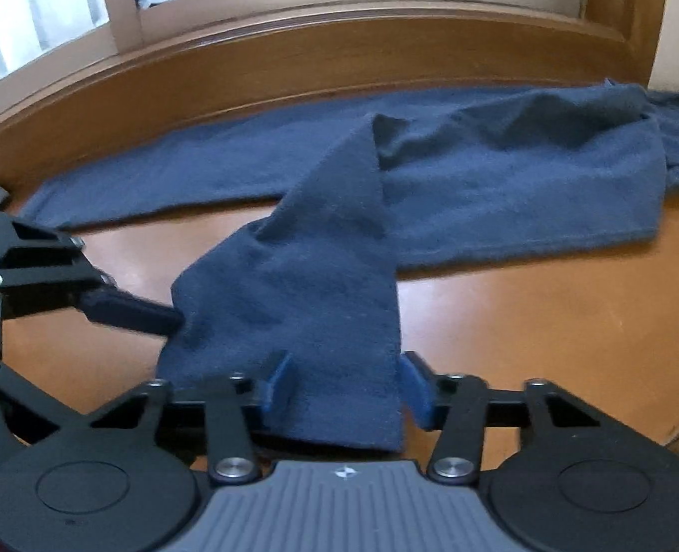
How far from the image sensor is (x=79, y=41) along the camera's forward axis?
332mm

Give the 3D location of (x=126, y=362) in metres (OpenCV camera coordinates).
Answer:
(-0.127, 0.052, 0.187)

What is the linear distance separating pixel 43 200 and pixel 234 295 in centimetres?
32.1

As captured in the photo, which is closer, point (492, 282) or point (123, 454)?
point (123, 454)

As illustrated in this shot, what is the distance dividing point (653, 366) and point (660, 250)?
0.10 metres

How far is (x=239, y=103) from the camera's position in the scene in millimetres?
362

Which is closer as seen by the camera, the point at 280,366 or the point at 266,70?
the point at 280,366

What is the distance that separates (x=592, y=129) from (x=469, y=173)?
14.0 centimetres

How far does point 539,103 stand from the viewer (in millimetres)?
236

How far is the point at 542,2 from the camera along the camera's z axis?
14.69 inches

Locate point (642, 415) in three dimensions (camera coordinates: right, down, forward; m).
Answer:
(0.160, 0.076, 0.133)

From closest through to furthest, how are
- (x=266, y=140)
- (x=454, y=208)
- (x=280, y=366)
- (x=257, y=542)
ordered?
(x=257, y=542) → (x=280, y=366) → (x=454, y=208) → (x=266, y=140)

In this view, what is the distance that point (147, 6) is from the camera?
1.064 ft

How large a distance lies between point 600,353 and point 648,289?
7.0 cm

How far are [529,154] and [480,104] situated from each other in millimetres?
55

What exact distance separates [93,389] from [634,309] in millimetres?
331

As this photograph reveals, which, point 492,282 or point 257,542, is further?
point 492,282

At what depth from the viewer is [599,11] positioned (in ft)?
1.13

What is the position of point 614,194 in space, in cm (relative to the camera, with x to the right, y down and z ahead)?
(20.0, -5.8, 20.6)

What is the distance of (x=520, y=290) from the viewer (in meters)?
0.19

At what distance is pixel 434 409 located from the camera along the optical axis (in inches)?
3.37

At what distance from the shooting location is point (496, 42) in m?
0.34

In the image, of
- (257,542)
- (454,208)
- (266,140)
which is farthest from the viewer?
(266,140)
